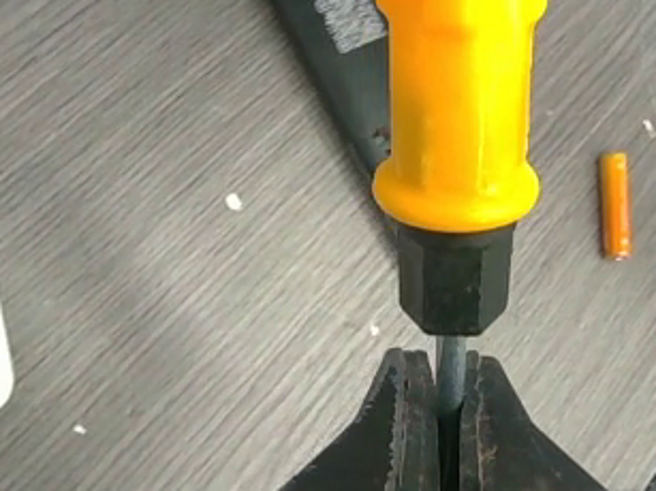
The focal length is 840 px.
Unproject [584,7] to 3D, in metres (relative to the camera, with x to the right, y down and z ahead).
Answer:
(0.107, -0.100, 0.342)

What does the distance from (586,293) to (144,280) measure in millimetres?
167

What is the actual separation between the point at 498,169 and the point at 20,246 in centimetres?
18.8

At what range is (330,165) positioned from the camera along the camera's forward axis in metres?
0.287

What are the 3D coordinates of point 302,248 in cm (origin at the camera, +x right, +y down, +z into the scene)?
(-0.8, 0.1, 27.8)

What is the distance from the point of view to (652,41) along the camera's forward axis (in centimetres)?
35.5

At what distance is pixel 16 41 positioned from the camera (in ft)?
0.840

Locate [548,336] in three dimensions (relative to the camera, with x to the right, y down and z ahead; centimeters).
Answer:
(8.3, 3.5, 31.0)

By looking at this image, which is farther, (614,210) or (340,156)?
(614,210)

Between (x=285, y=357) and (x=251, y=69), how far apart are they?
0.094 m

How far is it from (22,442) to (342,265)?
0.108m

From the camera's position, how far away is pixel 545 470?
86mm

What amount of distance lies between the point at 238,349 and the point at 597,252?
0.150m

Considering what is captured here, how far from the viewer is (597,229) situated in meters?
0.327

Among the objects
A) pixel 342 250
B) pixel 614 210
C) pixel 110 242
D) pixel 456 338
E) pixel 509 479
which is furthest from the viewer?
pixel 614 210

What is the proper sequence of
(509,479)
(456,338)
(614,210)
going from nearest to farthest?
(509,479)
(456,338)
(614,210)

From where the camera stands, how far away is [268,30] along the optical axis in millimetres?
286

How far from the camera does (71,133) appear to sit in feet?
0.844

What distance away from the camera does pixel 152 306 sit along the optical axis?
0.258 meters

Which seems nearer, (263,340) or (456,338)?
(456,338)

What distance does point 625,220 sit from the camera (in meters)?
0.321

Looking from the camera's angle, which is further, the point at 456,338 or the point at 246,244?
the point at 246,244

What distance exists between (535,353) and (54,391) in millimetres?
164
